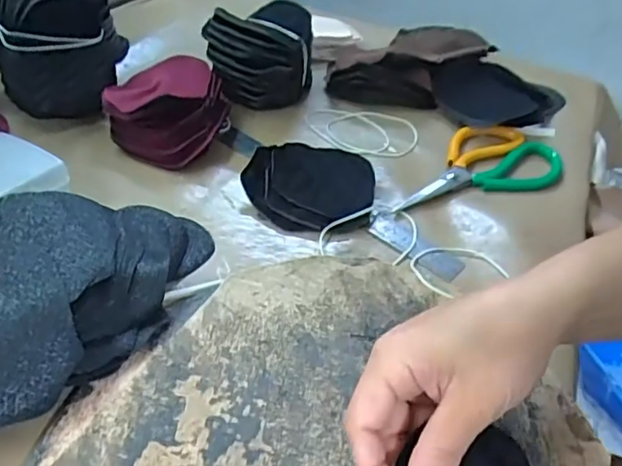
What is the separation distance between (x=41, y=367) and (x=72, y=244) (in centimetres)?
7.4

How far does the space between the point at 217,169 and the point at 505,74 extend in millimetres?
336

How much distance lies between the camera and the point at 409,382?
27.0cm

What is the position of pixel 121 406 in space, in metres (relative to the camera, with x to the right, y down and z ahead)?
(-0.099, 0.091, 0.305)

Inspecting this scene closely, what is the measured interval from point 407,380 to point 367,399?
0.021 m

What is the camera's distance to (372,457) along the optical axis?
0.263 metres

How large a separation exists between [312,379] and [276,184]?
0.575 ft

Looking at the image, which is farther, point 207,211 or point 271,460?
point 207,211

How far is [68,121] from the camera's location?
1.658 feet

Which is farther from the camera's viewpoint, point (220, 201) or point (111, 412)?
point (220, 201)

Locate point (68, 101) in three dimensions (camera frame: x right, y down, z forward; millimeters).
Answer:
(-198, -107, 474)

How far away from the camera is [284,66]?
20.52 inches

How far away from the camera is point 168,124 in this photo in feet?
1.560

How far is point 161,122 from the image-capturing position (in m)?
0.476

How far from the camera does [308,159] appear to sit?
0.490m

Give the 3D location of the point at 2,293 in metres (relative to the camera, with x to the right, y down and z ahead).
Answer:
(-0.157, 0.031, 0.295)

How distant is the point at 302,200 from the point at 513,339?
22.5cm

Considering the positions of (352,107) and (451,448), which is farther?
(352,107)

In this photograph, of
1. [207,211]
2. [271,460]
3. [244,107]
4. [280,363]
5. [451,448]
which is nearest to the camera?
[451,448]

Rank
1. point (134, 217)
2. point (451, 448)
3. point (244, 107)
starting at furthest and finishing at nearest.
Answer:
1. point (244, 107)
2. point (134, 217)
3. point (451, 448)

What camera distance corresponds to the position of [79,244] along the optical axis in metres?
0.332

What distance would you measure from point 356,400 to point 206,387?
94mm

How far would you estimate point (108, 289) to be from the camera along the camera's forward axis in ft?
1.054
